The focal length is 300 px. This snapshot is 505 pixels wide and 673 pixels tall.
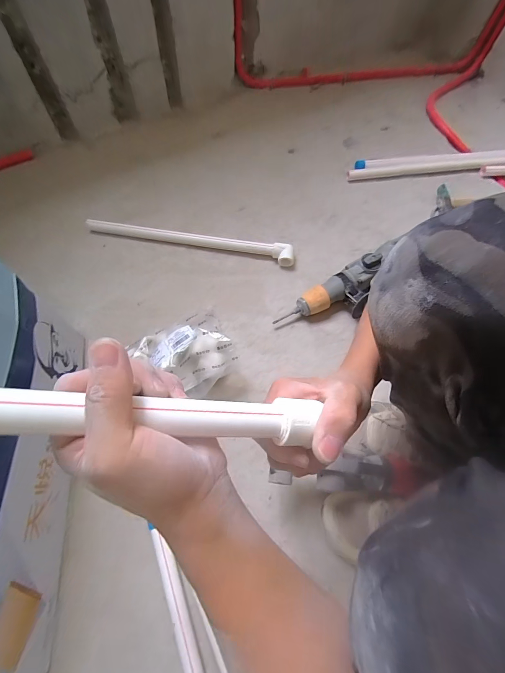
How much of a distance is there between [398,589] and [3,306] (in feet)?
1.666

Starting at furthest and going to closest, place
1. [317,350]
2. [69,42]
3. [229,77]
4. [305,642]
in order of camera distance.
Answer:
[229,77], [69,42], [317,350], [305,642]

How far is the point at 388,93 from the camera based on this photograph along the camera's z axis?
3.500ft

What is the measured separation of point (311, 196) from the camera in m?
0.848

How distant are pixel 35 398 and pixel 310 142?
102.1 centimetres

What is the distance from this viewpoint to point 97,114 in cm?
84.5

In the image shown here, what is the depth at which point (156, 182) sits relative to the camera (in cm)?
82.2

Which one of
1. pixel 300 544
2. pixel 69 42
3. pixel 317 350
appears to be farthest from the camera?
pixel 69 42

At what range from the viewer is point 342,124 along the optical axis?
0.939 meters

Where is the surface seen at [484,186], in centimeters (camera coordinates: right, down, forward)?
(69.0, -44.7, 88.6)

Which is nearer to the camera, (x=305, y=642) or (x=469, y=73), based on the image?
(x=305, y=642)

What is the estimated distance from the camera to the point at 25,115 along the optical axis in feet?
2.571

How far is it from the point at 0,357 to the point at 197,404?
1.098 feet

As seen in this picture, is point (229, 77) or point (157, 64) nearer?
point (157, 64)

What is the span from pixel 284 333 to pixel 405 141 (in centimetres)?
76.9

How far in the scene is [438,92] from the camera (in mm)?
1069

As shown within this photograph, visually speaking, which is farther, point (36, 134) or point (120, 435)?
point (36, 134)

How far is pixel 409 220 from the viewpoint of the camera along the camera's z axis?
0.817 metres

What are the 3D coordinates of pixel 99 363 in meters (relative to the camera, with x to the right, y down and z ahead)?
(-0.087, 0.015, 0.171)

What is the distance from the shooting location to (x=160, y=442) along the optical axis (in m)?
0.176

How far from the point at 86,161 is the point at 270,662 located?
3.817 ft

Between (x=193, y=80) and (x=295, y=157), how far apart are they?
43.3 centimetres

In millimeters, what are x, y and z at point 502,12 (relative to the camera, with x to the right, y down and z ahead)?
(803, -1041, 957)
